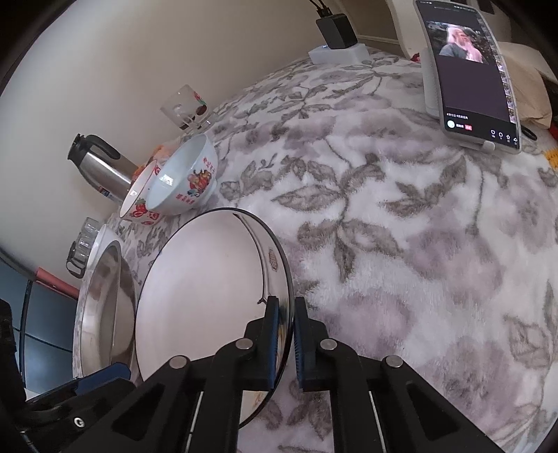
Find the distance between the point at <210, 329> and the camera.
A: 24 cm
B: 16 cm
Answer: B
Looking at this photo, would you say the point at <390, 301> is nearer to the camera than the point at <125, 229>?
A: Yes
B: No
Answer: A
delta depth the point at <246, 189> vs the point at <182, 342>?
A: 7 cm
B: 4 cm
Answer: B
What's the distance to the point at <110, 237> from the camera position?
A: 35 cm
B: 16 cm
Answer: A
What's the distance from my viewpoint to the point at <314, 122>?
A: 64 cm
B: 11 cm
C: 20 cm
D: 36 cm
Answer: C
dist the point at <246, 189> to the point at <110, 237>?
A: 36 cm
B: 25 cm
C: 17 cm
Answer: A
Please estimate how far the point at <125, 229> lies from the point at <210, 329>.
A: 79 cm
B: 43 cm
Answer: B
